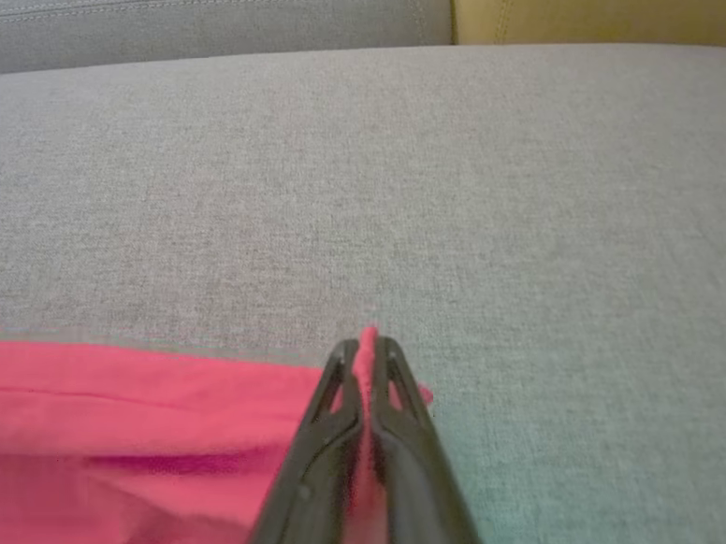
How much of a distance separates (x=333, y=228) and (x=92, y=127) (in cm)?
15.2

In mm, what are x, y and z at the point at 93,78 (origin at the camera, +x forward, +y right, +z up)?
(276, -162, 117)

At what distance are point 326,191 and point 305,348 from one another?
0.254ft

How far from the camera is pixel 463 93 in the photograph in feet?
0.828

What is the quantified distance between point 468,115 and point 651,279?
0.386ft

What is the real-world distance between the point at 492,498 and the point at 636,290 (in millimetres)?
101

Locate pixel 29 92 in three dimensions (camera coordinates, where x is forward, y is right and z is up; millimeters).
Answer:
(272, -199, 108)

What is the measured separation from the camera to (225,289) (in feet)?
0.623

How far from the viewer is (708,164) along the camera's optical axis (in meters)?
0.221

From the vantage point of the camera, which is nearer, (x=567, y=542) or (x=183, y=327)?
(x=567, y=542)

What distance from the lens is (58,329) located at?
183 mm

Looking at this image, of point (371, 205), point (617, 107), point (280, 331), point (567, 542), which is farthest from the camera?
point (617, 107)

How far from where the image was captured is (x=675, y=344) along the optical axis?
0.571ft

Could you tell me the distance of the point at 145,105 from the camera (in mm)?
257

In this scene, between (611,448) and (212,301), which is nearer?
(611,448)

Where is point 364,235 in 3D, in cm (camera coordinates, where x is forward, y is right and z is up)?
(20.2, 0.1, 1.6)

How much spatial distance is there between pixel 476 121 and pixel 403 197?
0.065 meters

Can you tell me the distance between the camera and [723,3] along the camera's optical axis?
334 millimetres

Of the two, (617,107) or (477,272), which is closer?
(477,272)

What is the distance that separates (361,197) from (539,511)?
0.460ft

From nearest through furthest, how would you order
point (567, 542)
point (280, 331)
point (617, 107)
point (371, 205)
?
point (567, 542), point (280, 331), point (371, 205), point (617, 107)

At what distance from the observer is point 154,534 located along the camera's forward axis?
0.139 meters

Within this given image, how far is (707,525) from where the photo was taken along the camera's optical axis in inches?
5.68
